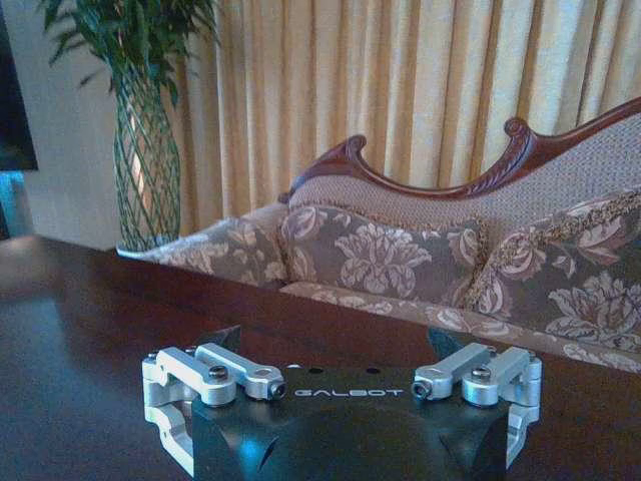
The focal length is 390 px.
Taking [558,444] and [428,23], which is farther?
[428,23]

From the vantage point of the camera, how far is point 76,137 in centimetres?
234.9

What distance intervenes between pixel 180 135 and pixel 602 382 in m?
2.533

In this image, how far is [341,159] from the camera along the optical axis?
1573 mm

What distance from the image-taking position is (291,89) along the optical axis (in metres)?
2.157

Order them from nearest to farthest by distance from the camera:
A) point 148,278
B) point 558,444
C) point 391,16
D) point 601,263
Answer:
point 558,444 < point 148,278 < point 601,263 < point 391,16

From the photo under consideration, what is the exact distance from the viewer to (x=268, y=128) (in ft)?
7.530

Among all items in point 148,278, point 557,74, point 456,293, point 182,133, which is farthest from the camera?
point 182,133

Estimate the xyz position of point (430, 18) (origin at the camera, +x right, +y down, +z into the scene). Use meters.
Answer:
(0.518, -1.021, 1.762)

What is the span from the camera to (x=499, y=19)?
5.412ft

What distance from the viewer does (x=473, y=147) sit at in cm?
184.3

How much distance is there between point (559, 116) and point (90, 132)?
2554 millimetres

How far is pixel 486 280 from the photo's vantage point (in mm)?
1183

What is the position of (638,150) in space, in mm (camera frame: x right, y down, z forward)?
(937, -269, 1128)

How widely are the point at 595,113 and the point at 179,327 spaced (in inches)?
74.08

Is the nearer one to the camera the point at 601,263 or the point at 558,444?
the point at 558,444

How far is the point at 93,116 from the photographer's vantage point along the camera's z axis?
241.8 cm

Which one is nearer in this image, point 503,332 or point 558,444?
point 558,444

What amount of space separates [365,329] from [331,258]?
1.006 meters

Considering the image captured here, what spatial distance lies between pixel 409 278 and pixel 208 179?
1.697 metres

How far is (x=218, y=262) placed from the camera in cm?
118.7

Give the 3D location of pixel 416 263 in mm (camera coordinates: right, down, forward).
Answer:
(325, 64, 1272)

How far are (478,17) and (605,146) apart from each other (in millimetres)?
868
